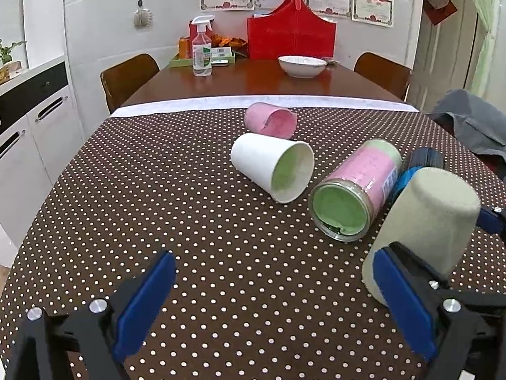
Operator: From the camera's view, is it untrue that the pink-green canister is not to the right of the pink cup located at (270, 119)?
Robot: yes
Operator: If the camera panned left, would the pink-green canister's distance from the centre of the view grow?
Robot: yes
